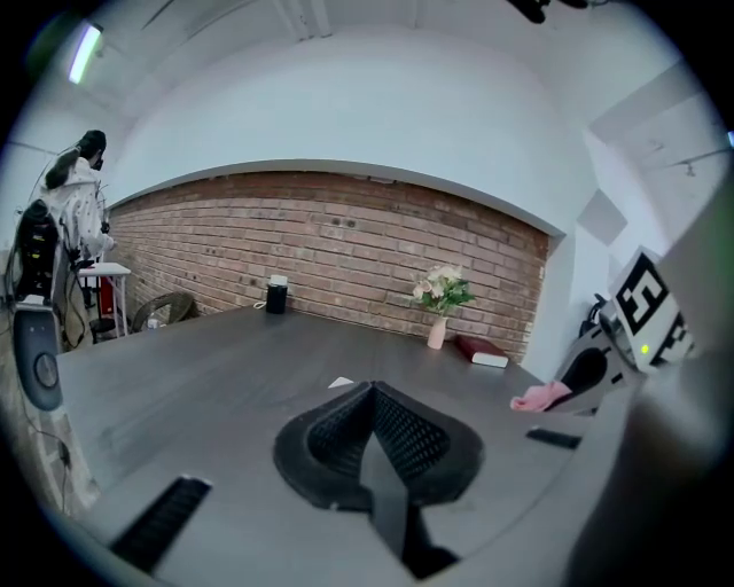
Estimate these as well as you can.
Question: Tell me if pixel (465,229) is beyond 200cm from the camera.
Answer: no

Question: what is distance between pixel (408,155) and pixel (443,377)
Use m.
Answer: 0.804m

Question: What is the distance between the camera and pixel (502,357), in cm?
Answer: It's about 53.0cm away.

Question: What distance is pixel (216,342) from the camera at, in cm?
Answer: Looks like 33.8cm.

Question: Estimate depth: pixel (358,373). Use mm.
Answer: Around 384mm.

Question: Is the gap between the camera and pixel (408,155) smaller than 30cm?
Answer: no

